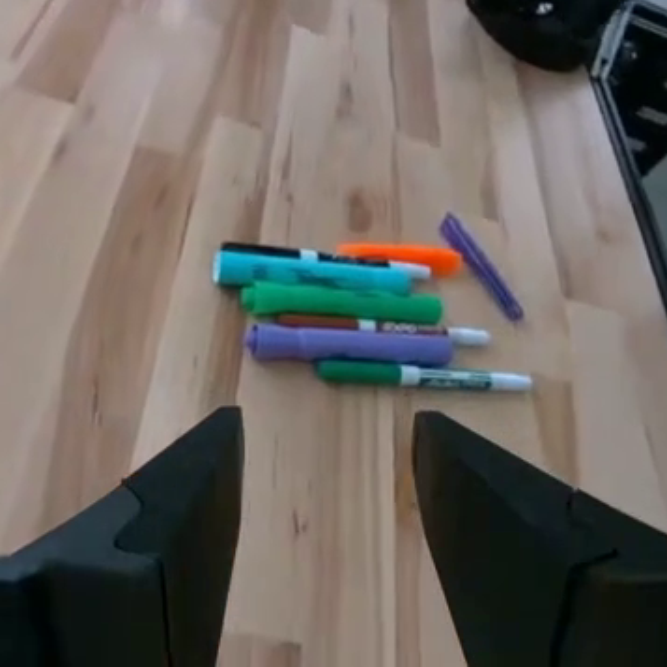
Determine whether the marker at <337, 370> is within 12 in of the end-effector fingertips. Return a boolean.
True
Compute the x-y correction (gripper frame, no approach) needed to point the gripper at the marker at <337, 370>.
Right 0.7 in / down 2.9 in
